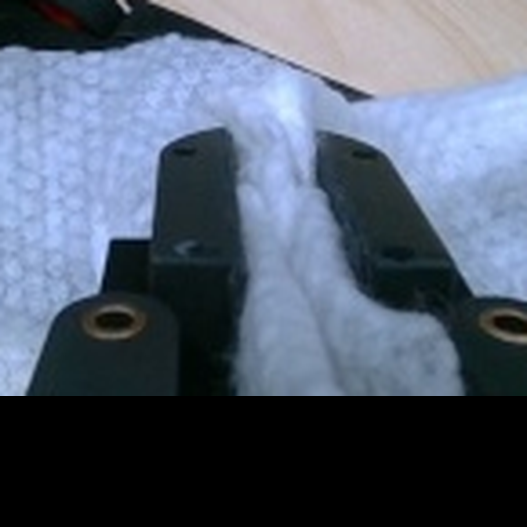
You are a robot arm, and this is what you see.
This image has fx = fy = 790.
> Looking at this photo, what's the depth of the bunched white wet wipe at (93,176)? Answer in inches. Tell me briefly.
Roughly 4.0 inches.
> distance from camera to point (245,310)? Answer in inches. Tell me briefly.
The camera is 3.0 inches from point (245,310).
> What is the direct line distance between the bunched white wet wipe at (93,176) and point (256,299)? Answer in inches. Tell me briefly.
About 1.4 inches, straight-line.
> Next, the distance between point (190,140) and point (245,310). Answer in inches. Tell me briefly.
I get 1.0 inches.
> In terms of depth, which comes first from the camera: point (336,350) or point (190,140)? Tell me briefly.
Point (336,350) is closer to the camera.
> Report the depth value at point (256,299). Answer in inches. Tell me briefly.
Approximately 3.1 inches.
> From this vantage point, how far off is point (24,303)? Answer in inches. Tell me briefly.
3.7 inches from the camera.
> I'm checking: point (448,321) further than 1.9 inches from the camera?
Yes.
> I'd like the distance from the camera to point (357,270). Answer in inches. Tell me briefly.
Looks like 3.1 inches.
